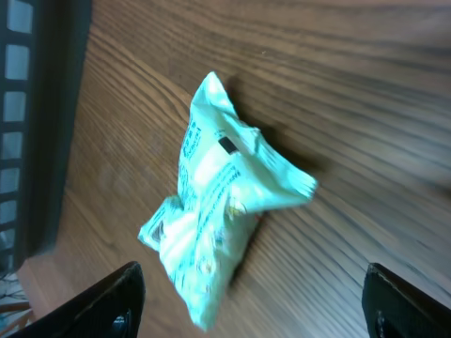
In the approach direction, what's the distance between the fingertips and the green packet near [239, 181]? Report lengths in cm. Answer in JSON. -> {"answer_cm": 4.2}
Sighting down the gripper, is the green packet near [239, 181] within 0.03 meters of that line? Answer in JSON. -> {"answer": true}
